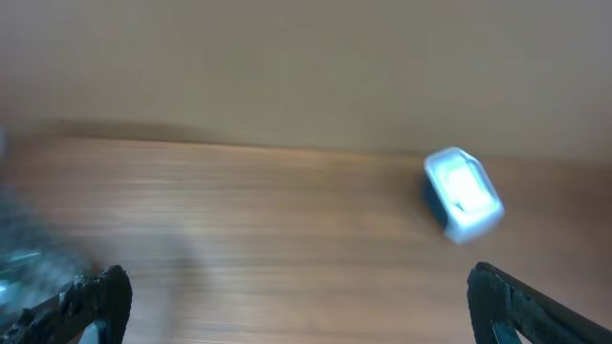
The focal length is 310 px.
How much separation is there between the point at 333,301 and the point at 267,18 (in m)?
0.41

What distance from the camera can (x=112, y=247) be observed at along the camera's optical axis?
1.628 ft

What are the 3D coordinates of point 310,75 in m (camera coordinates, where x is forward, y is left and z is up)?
(0.474, -0.005, 0.150)

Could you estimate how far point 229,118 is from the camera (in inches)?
22.15

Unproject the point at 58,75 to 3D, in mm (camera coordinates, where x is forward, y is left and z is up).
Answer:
(493, 398, 156)

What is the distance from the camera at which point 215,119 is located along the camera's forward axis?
0.57 meters

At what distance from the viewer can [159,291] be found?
46.0 centimetres

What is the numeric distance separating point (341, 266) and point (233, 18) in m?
0.39

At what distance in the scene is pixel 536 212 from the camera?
22.20 inches

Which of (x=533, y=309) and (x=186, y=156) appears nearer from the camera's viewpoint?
(x=533, y=309)

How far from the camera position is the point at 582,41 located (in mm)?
412

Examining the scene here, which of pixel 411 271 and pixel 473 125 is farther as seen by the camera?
pixel 473 125

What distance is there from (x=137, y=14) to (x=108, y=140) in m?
0.32

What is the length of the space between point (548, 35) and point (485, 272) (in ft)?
1.54

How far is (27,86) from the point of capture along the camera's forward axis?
514mm

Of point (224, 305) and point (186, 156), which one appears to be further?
point (186, 156)

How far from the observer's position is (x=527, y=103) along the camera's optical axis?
1.650 feet

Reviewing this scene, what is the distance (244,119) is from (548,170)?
61.2cm

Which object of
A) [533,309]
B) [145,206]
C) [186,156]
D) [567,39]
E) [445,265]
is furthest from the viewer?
[186,156]

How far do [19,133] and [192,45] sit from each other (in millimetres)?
459

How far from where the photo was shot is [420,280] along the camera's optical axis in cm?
48.5

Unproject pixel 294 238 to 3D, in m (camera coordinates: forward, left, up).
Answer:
(0.517, 0.021, -0.109)

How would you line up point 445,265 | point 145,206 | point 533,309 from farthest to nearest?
point 145,206 → point 445,265 → point 533,309
